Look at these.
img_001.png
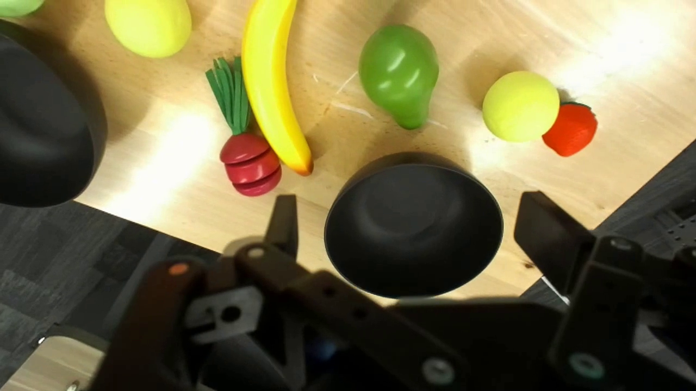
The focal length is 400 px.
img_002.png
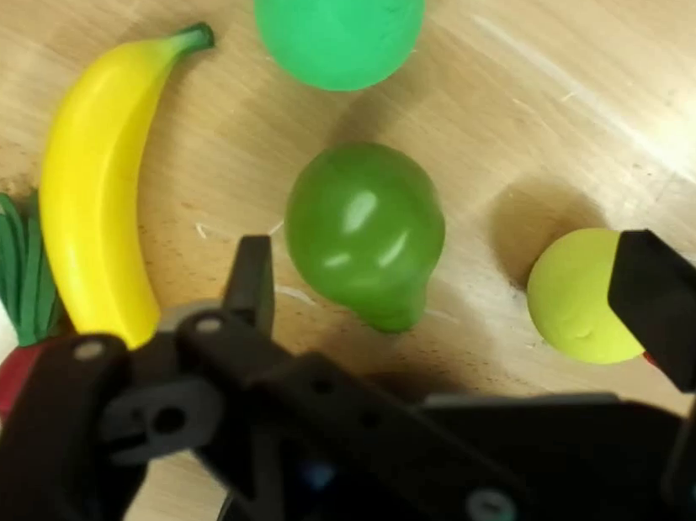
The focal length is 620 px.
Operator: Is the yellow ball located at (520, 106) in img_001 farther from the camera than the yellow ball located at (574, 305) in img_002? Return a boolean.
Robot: true
